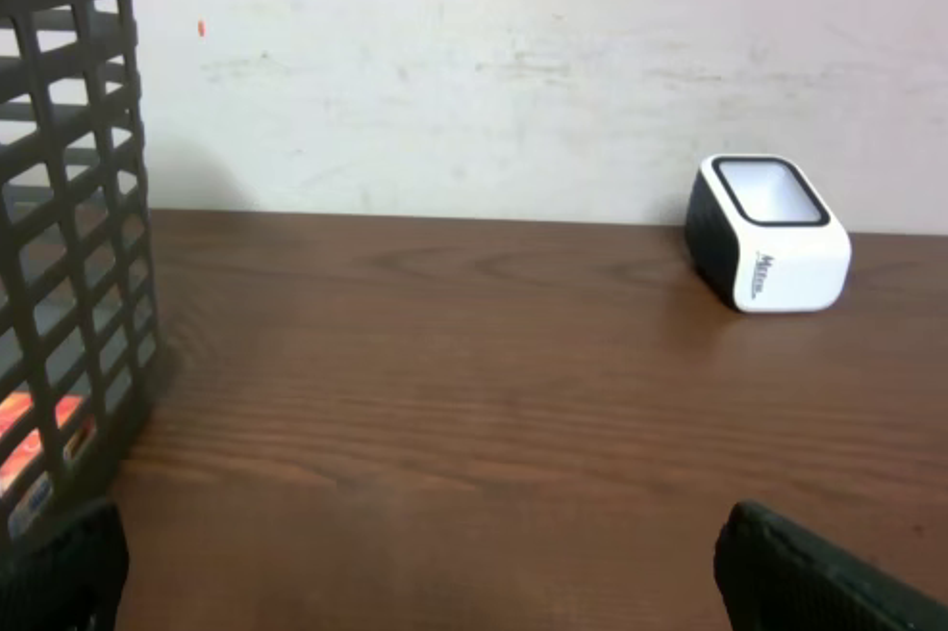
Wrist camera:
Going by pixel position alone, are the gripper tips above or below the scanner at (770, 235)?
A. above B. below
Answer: B. below
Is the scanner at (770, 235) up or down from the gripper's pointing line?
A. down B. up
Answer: A. down
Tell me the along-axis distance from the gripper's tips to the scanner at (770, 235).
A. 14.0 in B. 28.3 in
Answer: A. 14.0 in
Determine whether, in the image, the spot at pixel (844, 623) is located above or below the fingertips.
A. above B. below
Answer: B. below
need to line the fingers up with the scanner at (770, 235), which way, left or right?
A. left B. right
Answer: B. right
